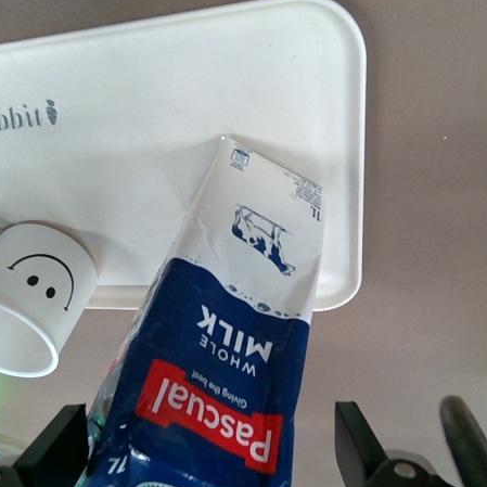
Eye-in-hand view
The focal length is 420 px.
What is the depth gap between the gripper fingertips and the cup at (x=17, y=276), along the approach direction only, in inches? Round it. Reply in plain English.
In the pointing direction, the distance still to close between the jaws and the cup at (x=17, y=276) is 5 in.
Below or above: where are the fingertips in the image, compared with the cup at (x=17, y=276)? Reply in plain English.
The fingertips appear below the cup at (x=17, y=276) in the image.
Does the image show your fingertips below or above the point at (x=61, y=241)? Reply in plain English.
In the image, the fingertips are below the point at (x=61, y=241).
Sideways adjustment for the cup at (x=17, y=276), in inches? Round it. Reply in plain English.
The horizontal offset in the image from the tool tip to the cup at (x=17, y=276) is 6 in to the left.
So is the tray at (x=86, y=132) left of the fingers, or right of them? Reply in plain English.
Relative to the end effector, the tray at (x=86, y=132) falls on the left.
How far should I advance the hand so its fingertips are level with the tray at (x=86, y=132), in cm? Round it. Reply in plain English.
To be level with the tray at (x=86, y=132), the gripper must still advance 13 cm.
